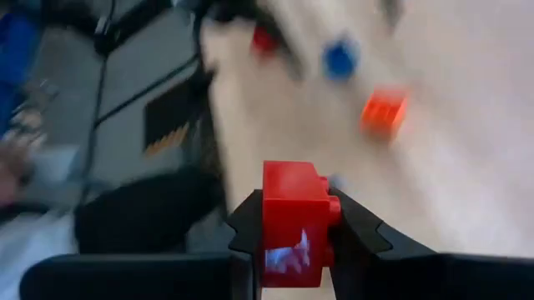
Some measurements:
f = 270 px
How far back from the lens is the small blue block at (340, 57)? Answer in cm. Roughly is fine. Reply in plain English.
Measured from the camera, the small blue block at (340, 57) is 30 cm away.
gripper aperture needed for the small blue block at (340, 57)? Answer in cm. Roughly is fine. Reply in plain English.
Edge to edge, the small blue block at (340, 57) spans 4 cm.
When you look at this photo, can you tell me which of the two, the small orange block at (385, 109) or the red block at (301, 209), is positioned farther away from the camera that took it? Reply in plain English.
Ranking the small orange block at (385, 109) and the red block at (301, 209) by depth, the farther comes out as the small orange block.
